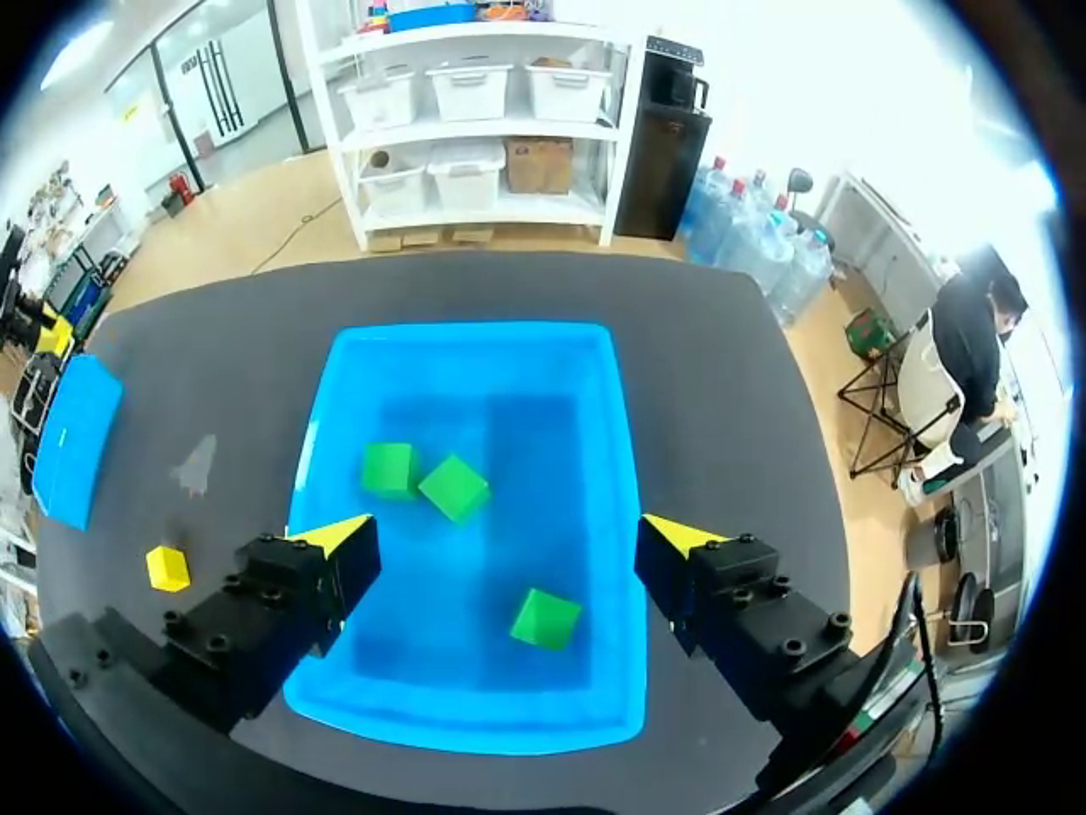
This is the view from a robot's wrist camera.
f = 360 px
- the green cube at pixel (459,491), width
A: 16.3cm
B: 9.5cm
C: 5.5cm
D: 3.2cm
- D
- How far is the green cube at pixel (459,491) from where the picture was taken?
A: 32.3cm
B: 19.5cm
- B
